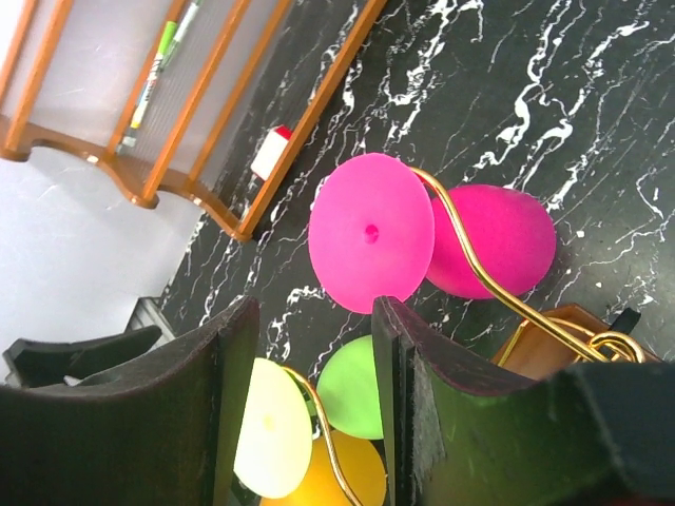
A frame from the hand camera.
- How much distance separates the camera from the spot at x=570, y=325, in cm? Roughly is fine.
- Approx. 36 centimetres
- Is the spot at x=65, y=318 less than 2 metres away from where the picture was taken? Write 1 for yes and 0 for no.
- 1
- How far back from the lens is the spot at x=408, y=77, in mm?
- Approx. 496 millimetres
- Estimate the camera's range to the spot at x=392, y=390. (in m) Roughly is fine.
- Approx. 0.12 metres
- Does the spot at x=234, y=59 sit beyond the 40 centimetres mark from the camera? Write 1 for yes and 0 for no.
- 1
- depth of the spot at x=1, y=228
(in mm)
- Approx. 550 millimetres
